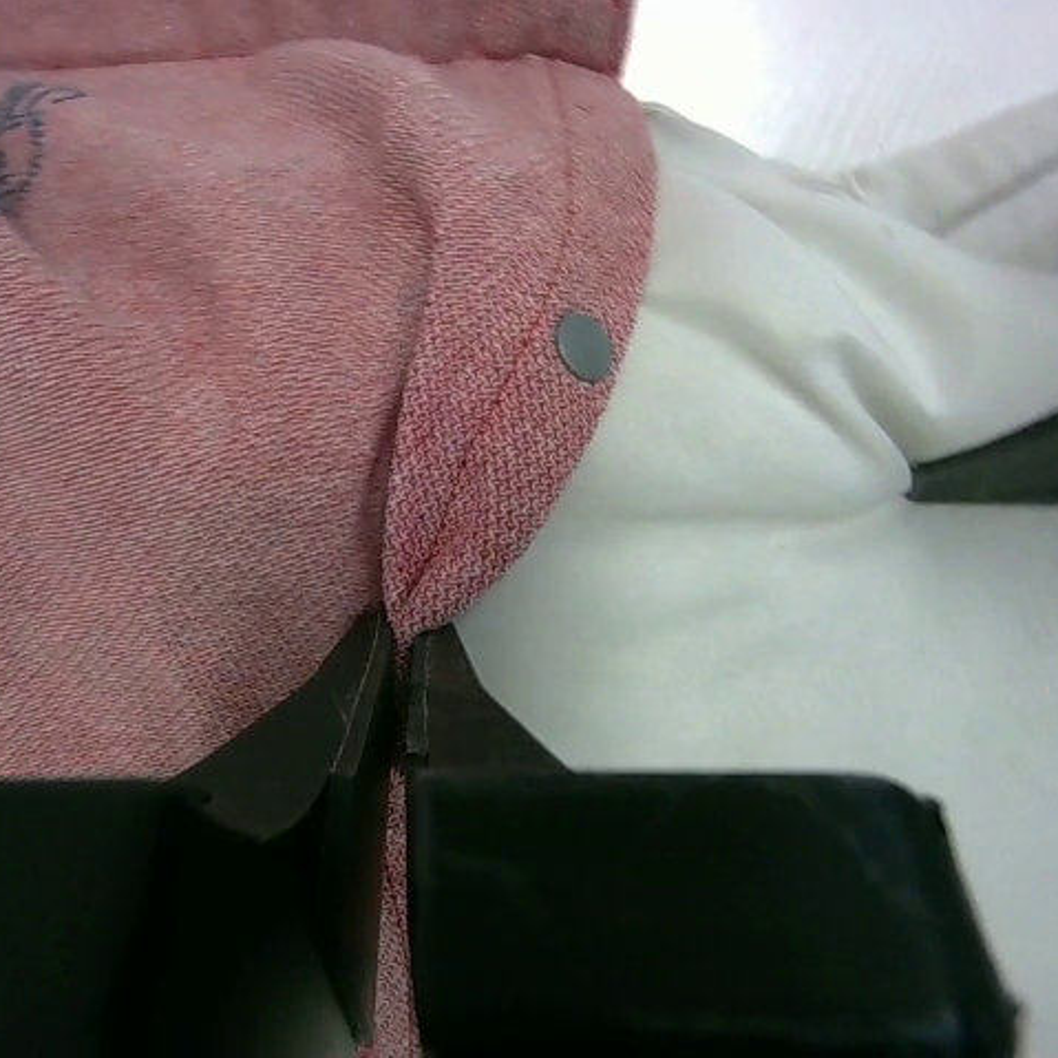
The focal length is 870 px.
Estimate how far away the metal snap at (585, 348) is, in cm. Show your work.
Real span: about 1.1 cm
Edge pixels: (564, 319), (606, 376)
Span in the image = sqrt((606 - 564)^2 + (376 - 319)^2) = 71 px
Distance from the camera = focal length * real span / span in the image = 870 * 1.1 / 71 = 13.5 cm
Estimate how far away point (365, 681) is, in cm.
11.0
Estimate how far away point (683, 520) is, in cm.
15.8
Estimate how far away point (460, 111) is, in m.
0.152
